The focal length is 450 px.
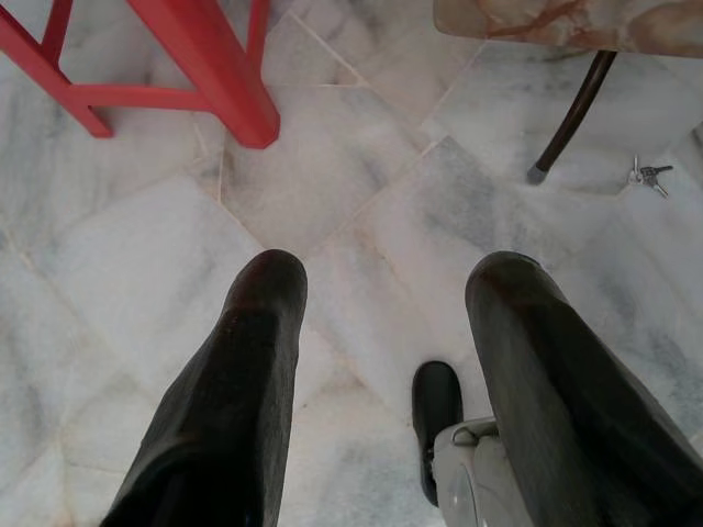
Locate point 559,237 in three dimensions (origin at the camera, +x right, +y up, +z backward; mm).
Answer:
(313, 36, -669)

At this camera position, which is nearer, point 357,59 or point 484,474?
point 484,474

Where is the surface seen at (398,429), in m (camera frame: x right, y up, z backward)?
(0.065, -0.242, -0.637)

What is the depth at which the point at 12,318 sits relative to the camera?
72.1 cm

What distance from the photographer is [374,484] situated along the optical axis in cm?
62.8

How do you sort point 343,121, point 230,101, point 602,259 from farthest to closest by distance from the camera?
point 343,121, point 602,259, point 230,101

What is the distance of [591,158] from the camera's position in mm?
684

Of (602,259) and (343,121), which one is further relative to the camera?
(343,121)

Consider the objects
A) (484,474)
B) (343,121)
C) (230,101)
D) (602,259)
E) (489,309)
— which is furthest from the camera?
(343,121)

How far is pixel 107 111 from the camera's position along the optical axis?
2.519ft

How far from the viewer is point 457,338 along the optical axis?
653 millimetres

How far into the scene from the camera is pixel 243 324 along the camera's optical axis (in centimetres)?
7.1

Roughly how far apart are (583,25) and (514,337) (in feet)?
1.514

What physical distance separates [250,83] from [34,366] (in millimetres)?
559

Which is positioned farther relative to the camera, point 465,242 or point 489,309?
point 465,242

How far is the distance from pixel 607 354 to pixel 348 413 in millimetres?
617

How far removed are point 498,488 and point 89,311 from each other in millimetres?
684

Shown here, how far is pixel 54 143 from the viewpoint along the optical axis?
2.521 ft

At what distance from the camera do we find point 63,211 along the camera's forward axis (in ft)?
2.442

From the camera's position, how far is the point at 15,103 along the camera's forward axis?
31.12 inches

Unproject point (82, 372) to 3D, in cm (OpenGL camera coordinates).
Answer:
(-42.4, -17.5, -69.5)

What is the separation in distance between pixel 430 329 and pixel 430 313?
2.4 centimetres

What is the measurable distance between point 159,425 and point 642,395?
0.223 feet
